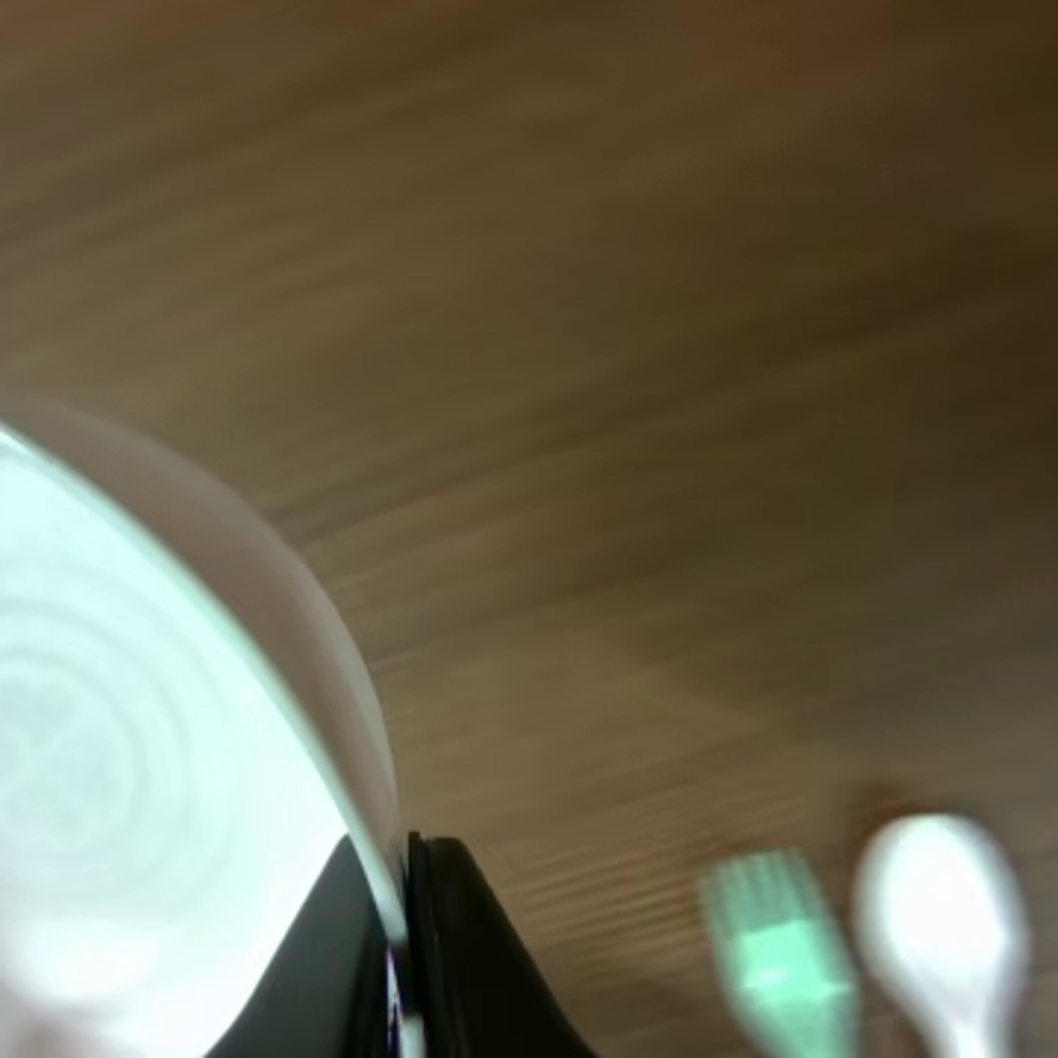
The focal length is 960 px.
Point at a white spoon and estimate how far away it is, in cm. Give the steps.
Position in the image: (936, 900)
Edge pixels: (859, 936), (1027, 936)
Size in the image = 1027 - 859 = 168 px
Physical size: about 4.2 cm
Depth = focal length * physical size / size in the image = 960 * 4.2 / 168 = 24.0 cm
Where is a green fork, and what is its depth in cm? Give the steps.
Position in the image: (777, 950)
Edge pixels: (718, 974), (841, 946)
Size in the image = sqrt((841 - 718)^2 + (974 - 946)^2) = 126 px
Physical size: about 3.3 cm
Depth = focal length * physical size / size in the image = 960 * 3.3 / 126 = 25.1 cm
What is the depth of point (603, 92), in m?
0.269
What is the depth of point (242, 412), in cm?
28.7
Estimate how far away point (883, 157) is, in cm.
25.4
